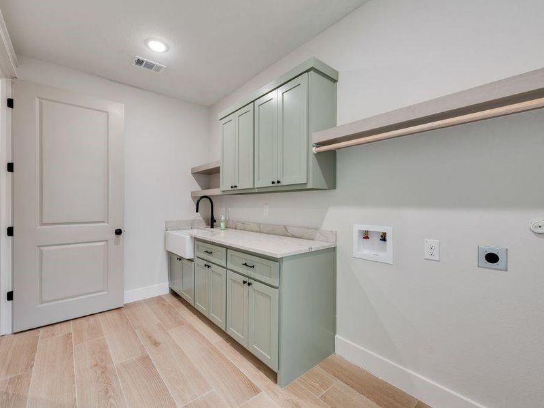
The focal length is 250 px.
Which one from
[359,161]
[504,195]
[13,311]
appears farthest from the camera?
[13,311]

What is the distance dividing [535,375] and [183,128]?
3955 mm

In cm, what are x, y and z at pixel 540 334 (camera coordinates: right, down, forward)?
(127, 62, 119)

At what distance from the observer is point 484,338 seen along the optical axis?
52.7 inches

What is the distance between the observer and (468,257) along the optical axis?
139 centimetres

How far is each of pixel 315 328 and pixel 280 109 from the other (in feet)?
5.80

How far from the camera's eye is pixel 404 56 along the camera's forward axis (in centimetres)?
167

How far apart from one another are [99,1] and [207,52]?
90 centimetres

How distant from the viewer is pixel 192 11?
1924 mm

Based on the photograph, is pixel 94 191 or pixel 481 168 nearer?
pixel 481 168

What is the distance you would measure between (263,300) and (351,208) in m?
0.96

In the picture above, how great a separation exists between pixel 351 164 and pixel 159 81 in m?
2.56

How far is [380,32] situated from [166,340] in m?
3.02

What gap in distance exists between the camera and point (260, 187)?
230 centimetres

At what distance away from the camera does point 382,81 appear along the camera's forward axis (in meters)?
1.77

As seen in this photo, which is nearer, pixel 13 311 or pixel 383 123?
pixel 383 123

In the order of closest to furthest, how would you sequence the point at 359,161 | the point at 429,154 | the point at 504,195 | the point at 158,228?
the point at 504,195
the point at 429,154
the point at 359,161
the point at 158,228

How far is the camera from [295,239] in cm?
229

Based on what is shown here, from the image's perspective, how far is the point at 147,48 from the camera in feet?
7.82

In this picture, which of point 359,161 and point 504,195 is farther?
point 359,161

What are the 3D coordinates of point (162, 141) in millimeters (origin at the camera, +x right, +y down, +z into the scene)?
(-1492, -847, 3354)

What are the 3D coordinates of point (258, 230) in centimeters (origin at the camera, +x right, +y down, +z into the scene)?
(-16, 30, 280)

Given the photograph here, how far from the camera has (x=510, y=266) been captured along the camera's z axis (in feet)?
4.16
